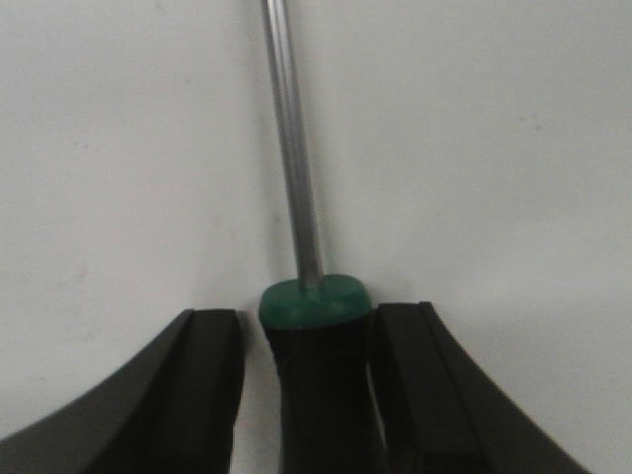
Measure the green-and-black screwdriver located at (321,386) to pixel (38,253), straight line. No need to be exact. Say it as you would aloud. eight centimetres
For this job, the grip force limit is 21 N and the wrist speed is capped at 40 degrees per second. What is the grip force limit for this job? 21 N
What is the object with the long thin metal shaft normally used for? It is used for turning screws to tighten or loosen them.
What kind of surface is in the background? It is a plain, pale whitish-grey surface.
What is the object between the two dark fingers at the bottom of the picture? A screwdriver
